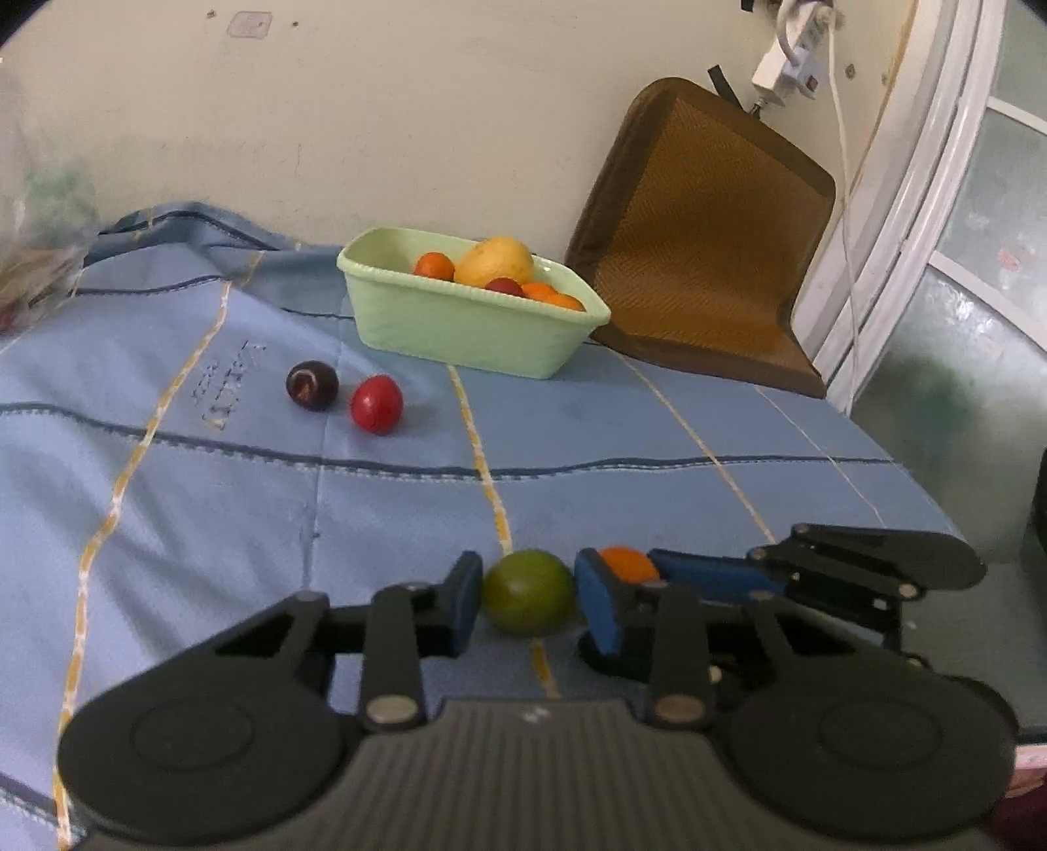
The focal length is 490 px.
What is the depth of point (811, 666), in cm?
6.3
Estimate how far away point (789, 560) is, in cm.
16.3
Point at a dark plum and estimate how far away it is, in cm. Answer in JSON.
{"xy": [313, 385], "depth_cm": 21.0}
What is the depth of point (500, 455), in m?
0.24
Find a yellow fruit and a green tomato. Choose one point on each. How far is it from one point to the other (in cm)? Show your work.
Yellow fruit: pixel (496, 260), depth: about 35.0 cm
Green tomato: pixel (529, 591), depth: about 14.6 cm
Difference across the image: about 18.9 cm
Depth difference = 35.0 - 14.6 = 20.4 cm
Total distance = sqrt(difference across the image^2 + depth difference^2) = sqrt(18.9^2 + 20.4^2) = 27.8 cm
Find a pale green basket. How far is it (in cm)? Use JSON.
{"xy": [459, 328], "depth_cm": 27.8}
